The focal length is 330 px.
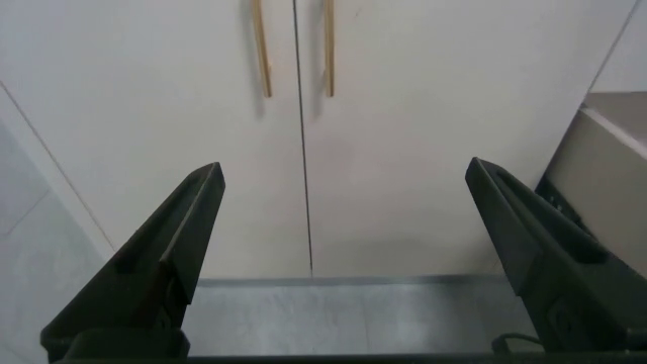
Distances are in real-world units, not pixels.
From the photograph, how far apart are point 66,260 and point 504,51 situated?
0.728 meters

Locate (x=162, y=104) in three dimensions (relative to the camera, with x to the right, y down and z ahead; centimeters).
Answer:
(-19.8, -9.9, 40.5)

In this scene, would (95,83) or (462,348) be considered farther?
(462,348)

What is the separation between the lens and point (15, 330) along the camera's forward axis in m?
0.461

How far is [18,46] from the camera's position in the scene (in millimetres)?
357

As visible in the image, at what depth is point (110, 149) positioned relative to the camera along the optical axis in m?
0.447

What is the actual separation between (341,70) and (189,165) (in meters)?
0.252

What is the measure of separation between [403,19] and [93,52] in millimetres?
342

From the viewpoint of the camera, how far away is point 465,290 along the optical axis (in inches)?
29.60

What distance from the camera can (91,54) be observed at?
36.3cm

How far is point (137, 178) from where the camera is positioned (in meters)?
0.483

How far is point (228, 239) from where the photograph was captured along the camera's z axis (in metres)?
0.576

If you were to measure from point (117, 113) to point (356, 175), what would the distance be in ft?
1.073

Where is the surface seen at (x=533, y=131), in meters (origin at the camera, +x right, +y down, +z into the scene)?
(0.292, -0.073, 0.450)

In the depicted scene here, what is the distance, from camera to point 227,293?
0.755 metres

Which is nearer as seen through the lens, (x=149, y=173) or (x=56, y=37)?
(x=56, y=37)

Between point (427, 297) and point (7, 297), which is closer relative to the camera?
point (7, 297)

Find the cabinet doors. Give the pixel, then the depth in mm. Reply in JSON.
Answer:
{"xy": [308, 120], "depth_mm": 424}
